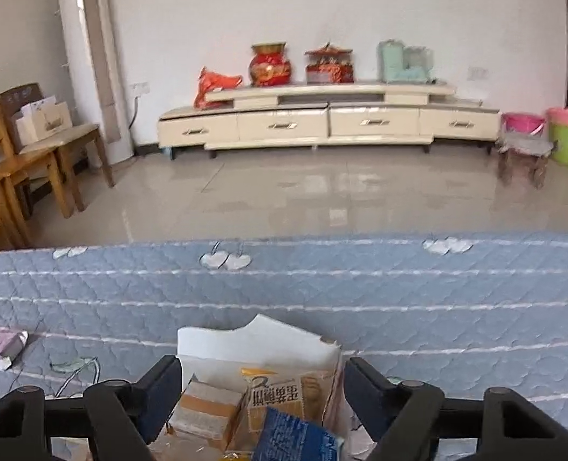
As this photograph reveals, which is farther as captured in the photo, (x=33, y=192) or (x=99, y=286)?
(x=33, y=192)

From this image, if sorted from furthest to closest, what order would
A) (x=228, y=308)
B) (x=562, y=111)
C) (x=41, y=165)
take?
1. (x=562, y=111)
2. (x=41, y=165)
3. (x=228, y=308)

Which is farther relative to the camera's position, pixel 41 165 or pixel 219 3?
pixel 219 3

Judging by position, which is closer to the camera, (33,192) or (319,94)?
(33,192)

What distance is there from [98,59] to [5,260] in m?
2.142

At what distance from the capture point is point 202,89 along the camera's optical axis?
251.6 centimetres

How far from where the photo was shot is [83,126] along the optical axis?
6.835 ft

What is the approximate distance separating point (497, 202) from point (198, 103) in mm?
1913

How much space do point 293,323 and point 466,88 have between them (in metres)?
2.515

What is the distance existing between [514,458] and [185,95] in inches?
109.34

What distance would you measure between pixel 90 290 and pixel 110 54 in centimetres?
237.5

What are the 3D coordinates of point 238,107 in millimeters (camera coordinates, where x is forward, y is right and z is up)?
(2461, -285, 784)

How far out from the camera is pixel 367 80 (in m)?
2.377

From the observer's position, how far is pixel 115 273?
0.499m

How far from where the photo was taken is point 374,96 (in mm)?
2348

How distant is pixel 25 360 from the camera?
1.158 feet

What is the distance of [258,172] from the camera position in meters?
2.261

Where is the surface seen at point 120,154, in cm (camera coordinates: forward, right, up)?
(258.3, -111.7, 54.4)

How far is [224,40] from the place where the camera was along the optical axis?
236.9 cm

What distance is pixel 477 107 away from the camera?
2.241 m

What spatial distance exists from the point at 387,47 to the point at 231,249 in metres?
2.164

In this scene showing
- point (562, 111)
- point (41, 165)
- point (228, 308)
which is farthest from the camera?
point (562, 111)

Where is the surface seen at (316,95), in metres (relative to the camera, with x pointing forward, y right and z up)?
(2.398, 0.202, 0.840)
